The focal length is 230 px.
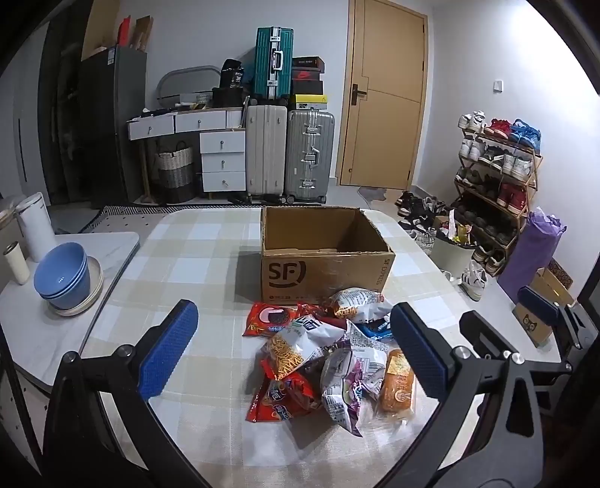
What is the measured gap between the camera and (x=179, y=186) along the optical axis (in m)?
1.68

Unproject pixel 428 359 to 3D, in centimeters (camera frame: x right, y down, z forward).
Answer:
(4.7, 4.4, 6.4)

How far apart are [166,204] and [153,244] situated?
1.51 meters

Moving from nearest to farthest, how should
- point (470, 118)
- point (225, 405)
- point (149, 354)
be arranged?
point (149, 354) → point (225, 405) → point (470, 118)

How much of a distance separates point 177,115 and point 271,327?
1.72m

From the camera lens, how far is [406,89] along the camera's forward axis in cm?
193.5

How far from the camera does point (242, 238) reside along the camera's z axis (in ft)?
1.61

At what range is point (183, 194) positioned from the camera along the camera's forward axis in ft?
5.70

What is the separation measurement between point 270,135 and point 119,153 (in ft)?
4.20

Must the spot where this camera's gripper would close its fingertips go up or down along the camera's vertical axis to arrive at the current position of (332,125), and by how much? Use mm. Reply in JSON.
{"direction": "up", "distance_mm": 885}

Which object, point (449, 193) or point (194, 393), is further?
point (449, 193)

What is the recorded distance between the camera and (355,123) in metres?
2.08

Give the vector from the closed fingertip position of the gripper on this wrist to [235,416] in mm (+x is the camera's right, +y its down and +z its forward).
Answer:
(-65, 158, 54)

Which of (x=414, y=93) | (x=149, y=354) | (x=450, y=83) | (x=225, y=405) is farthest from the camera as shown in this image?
(x=414, y=93)

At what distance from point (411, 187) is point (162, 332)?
2.88 meters

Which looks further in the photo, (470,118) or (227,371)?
(470,118)

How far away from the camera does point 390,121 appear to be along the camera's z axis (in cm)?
210.3

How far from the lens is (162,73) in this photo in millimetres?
1510

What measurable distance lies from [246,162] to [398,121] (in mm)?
1676

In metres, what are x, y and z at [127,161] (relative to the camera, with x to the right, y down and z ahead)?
(-1.436, -0.624, 1.502)

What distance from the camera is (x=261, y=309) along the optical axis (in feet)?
1.06

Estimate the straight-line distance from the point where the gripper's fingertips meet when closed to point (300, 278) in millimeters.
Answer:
188

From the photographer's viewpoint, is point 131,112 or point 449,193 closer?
point 131,112

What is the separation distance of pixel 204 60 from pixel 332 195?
1807 mm

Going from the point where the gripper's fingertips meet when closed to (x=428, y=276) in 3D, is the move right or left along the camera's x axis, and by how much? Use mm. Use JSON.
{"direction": "right", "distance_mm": 258}

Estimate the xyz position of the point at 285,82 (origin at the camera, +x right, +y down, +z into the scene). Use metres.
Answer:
(-0.085, -1.159, 1.478)

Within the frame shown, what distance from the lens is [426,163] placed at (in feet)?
7.35
